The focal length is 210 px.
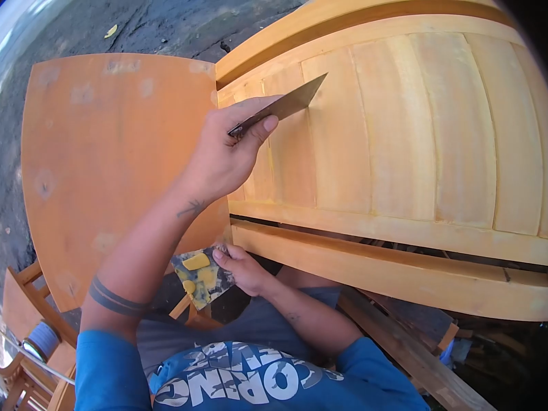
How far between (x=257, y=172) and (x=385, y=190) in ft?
0.68

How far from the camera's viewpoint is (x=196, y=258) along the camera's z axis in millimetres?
325

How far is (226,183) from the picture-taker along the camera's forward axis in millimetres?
188

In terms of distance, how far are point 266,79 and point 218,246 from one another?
0.29 metres

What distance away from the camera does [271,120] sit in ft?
0.64

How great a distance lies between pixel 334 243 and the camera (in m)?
0.29

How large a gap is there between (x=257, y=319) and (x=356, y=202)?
318 millimetres

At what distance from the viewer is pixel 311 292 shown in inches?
14.45

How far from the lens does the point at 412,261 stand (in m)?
0.20

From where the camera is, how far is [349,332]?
313mm

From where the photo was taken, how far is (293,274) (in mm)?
424

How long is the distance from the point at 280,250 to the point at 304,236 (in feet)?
0.15

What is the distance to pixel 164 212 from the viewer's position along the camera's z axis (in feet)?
0.60

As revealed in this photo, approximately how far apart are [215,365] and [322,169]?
1.006 ft

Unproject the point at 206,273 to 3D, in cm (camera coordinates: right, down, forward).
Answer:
(-11.4, 11.7, 33.7)

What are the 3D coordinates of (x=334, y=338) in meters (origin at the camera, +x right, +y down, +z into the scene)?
(0.117, 0.236, 0.315)

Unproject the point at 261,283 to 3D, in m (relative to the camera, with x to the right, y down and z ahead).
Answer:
(-0.019, 0.125, 0.324)

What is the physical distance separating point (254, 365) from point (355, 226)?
0.24m
